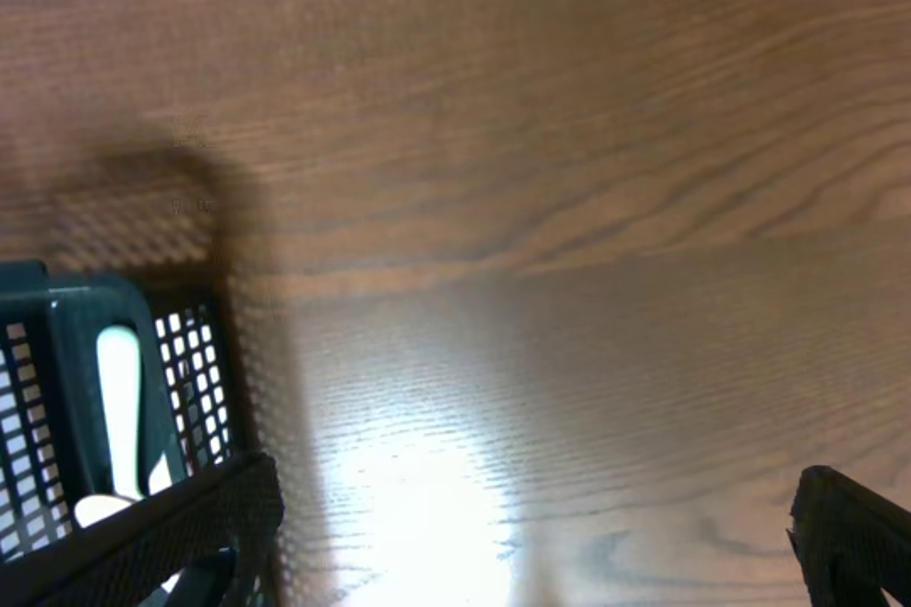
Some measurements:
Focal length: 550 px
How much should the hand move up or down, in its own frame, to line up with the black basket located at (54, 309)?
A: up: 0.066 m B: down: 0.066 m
B
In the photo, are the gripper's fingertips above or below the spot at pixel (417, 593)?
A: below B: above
B
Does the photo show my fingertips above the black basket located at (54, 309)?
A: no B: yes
A
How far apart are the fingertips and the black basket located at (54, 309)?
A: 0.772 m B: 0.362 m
B
